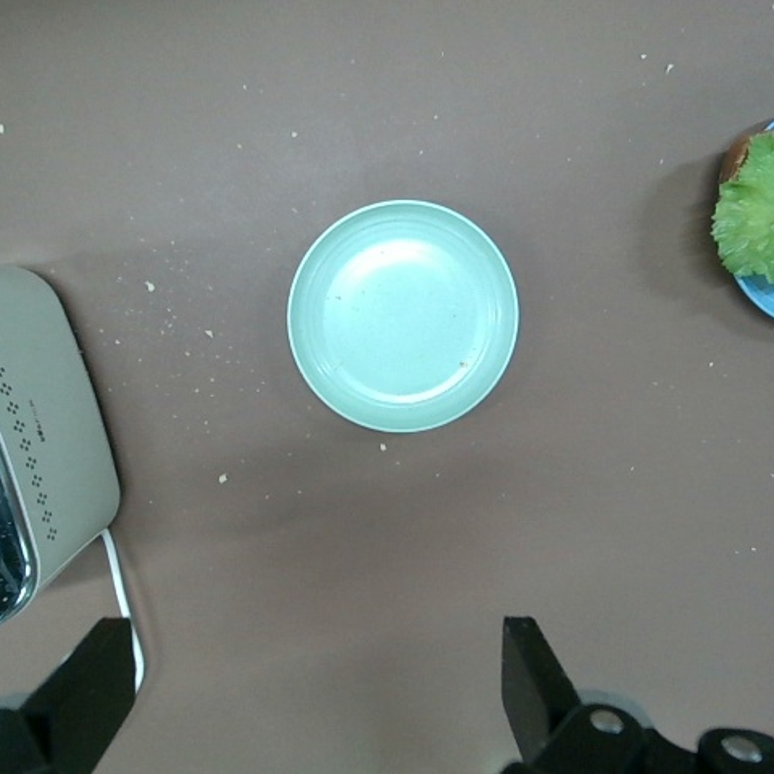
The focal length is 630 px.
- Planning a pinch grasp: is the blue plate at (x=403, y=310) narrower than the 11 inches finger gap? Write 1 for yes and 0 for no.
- 1
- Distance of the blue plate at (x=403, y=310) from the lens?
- The camera is 55.4 centimeters from the blue plate at (x=403, y=310).
